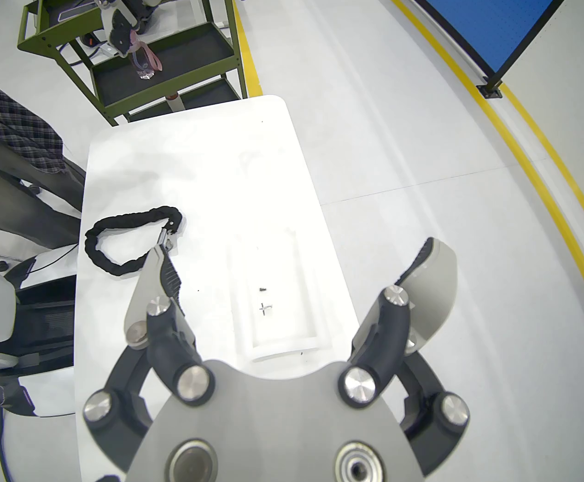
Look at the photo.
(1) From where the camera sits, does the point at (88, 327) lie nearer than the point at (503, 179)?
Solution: Yes.
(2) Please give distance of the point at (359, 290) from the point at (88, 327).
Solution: 99.0 cm.
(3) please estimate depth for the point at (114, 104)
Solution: 83.3 cm.
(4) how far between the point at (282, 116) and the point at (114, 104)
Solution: 77.3 cm.
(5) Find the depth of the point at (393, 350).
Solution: 6.9 cm.
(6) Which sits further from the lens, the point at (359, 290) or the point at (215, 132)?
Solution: The point at (359, 290).
